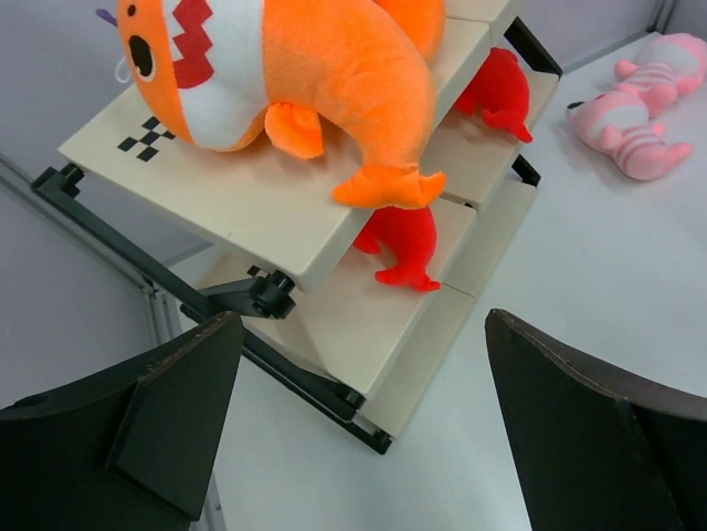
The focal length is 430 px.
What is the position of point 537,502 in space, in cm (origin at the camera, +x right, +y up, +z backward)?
(4.4, -5.9, -10.6)

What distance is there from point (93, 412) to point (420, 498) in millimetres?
551

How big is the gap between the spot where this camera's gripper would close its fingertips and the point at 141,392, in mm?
78

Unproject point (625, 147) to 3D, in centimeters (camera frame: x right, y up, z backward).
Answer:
(41.8, 18.5, -67.0)

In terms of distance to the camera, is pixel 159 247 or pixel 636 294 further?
pixel 159 247

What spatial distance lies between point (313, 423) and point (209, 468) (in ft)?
1.71

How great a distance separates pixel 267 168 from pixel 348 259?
0.693 feet

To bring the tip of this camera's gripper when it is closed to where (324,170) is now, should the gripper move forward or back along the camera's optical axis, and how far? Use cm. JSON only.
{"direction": "forward", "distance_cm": 10.5}

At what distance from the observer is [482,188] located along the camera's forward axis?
0.48 metres

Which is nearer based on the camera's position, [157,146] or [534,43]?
[157,146]

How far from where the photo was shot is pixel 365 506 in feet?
1.79

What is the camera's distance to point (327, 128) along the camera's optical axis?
273mm

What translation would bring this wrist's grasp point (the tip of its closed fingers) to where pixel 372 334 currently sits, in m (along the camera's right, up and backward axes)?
(0.012, -0.046, -0.265)

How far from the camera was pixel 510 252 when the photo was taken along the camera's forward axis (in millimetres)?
686

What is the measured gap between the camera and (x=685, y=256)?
62.6 centimetres

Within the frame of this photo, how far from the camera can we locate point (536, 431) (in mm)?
106

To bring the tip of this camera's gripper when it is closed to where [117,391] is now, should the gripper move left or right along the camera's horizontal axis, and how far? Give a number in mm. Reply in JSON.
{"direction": "left", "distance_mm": 46}

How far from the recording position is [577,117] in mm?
733

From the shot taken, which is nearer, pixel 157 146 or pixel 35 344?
pixel 157 146

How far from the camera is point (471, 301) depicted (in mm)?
636

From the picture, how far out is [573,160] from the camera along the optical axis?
0.75 m

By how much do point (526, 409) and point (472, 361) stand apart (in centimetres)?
52.2

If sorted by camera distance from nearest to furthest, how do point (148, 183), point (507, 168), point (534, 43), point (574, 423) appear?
point (574, 423)
point (148, 183)
point (507, 168)
point (534, 43)

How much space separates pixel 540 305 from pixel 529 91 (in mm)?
298

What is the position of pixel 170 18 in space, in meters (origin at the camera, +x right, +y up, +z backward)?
(-0.095, 0.125, -0.215)

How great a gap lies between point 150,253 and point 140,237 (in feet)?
0.15

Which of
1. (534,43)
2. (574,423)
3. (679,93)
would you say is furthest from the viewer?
(679,93)
